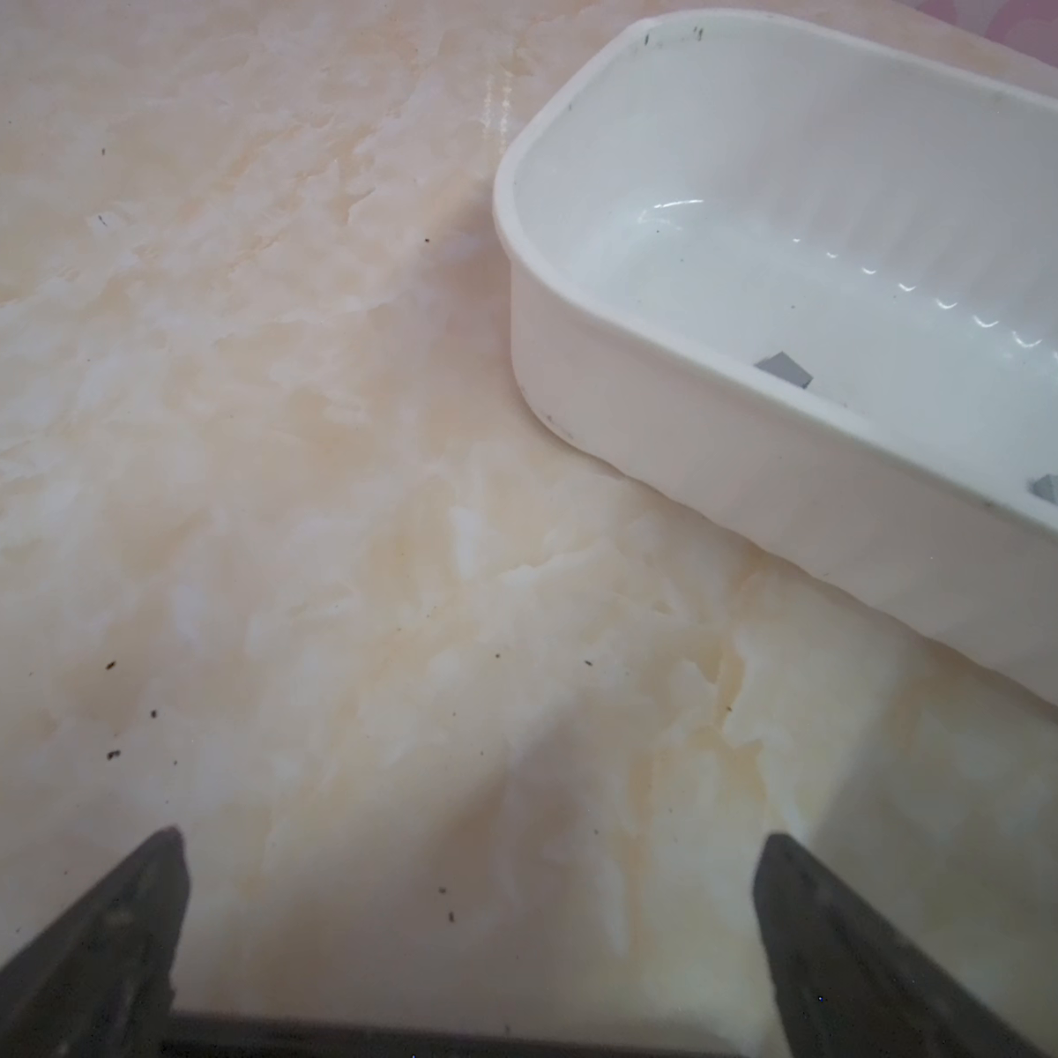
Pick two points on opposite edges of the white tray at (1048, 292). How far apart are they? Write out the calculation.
Real span ≈ 16.5 cm
Edges: (862, 600), (1031, 93)
Apparent span = √((1031 - 862)² + (600 - 93)²) = 534 px
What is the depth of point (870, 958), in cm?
6.8
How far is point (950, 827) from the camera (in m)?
0.150
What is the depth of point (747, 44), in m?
0.210
